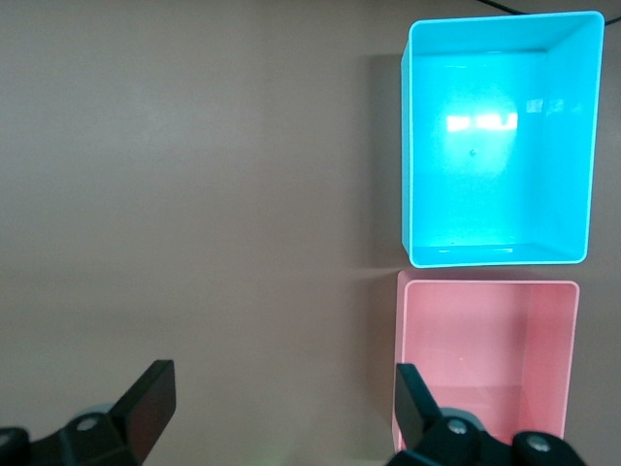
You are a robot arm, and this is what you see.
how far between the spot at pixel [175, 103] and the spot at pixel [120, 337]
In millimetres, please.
Straight line: 412 mm.
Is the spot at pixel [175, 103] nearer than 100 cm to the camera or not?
Yes
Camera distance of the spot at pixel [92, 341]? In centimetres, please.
65.9 cm, roughly.
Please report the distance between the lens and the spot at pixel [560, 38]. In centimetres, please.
It's roughly 53.1 cm from the lens.
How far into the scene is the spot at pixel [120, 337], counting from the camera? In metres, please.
Maybe 0.656 m.
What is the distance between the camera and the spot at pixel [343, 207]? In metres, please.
About 0.611 m.
